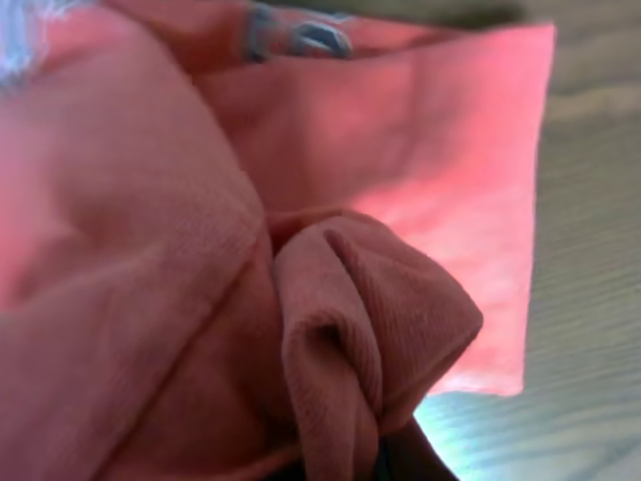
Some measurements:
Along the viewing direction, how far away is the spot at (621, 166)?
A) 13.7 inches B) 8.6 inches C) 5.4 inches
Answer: B
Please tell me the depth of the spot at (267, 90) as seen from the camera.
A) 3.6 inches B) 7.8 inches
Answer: B
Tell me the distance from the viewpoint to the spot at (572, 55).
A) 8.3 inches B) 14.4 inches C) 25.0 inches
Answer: A
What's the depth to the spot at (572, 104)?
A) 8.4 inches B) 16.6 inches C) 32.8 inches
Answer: A
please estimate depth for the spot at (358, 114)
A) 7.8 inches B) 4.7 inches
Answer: A
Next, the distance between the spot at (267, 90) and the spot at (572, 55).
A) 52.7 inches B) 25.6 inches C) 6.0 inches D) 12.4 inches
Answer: C
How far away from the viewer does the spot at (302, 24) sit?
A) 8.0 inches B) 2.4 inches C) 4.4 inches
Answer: A
